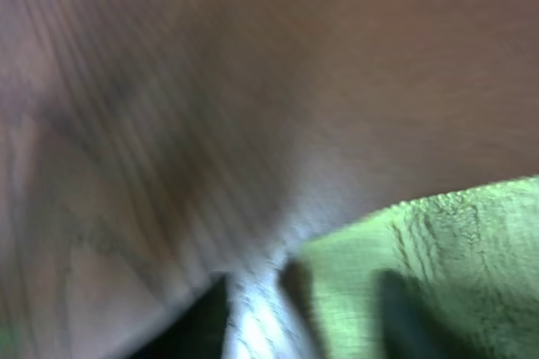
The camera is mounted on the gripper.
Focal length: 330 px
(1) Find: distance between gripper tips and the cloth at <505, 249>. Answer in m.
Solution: ~0.057 m
